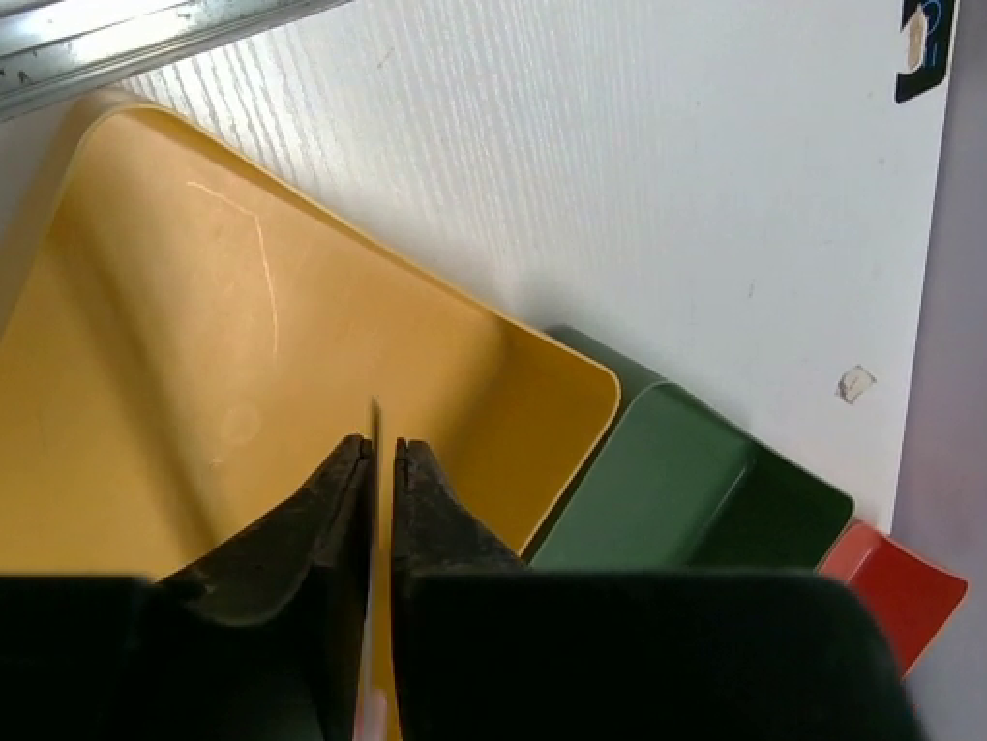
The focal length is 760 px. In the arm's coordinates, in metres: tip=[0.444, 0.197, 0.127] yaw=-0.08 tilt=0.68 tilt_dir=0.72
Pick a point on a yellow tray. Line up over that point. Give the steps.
Yellow tray: at (182, 329)
Going straight down, the gripper lands at: (223, 299)
Gap right in the picture ≈ -0.014 m
Gap up in the picture ≈ -0.008 m
Picture right, in the arm's axes = (cos(yaw), sin(yaw)) = (cos(-0.08), sin(-0.08)) = (0.997, -0.080)
Picture up, in the arm's axes = (-sin(yaw), cos(yaw)) = (0.080, 0.997)
Move = gap right * picture right + gap up * picture up = -0.014 * (0.997, -0.080) + (-0.008) * (0.080, 0.997) = (-0.015, -0.007) m
Goal = tip + move = (0.444, 0.197) + (-0.015, -0.007) = (0.429, 0.190) m
Length of the move = sqrt((-0.015)^2 + (-0.007)^2) = 0.017 m
Lined up before moving (within 0.02 m)? 0.017 < 0.02, so yes
